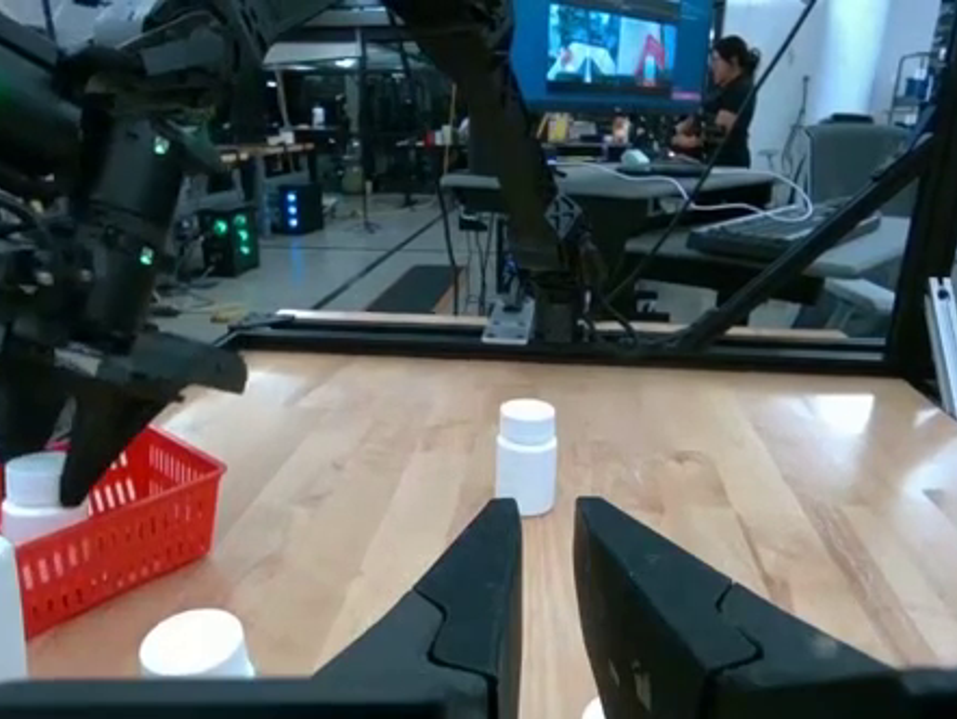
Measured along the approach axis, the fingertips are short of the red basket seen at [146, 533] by 24.5 cm.
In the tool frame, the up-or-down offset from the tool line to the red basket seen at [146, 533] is 15.0 cm down.
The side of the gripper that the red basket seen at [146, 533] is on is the left.
